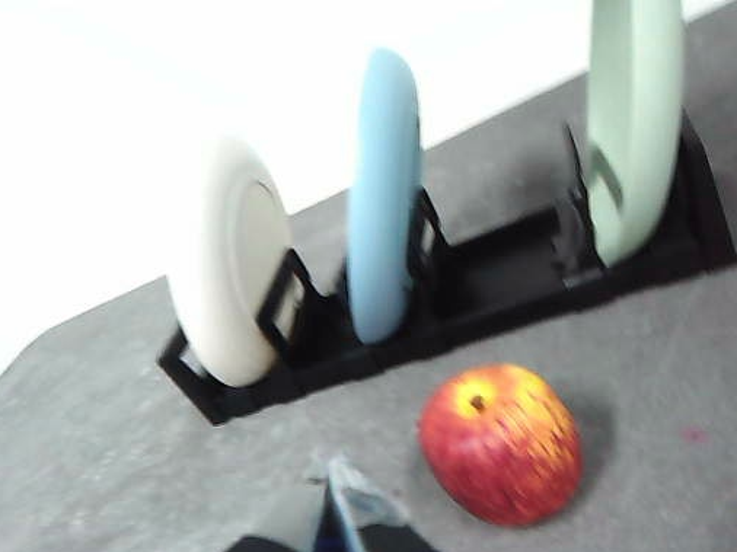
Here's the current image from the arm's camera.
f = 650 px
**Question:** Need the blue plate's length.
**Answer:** It's 18.0 cm long.

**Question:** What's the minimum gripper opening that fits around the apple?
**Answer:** 6.9 cm

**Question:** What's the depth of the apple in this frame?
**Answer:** It's about 29.1 cm away.

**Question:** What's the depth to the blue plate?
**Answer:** I'd estimate 36.4 cm.

